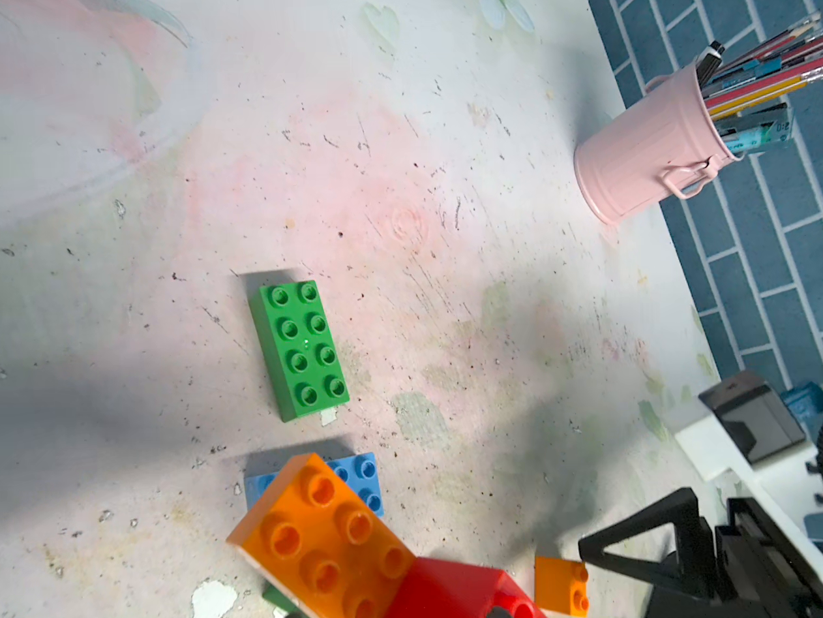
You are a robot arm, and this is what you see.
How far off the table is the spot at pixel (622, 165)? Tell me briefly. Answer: The spot at pixel (622, 165) is 44 mm above the table.
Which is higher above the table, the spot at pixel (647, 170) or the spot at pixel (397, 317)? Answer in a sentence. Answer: Of the spot at pixel (647, 170) and the spot at pixel (397, 317), the spot at pixel (647, 170) is higher.
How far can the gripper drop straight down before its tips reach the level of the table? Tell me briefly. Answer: The tool tip's height over the table is 135 mm.
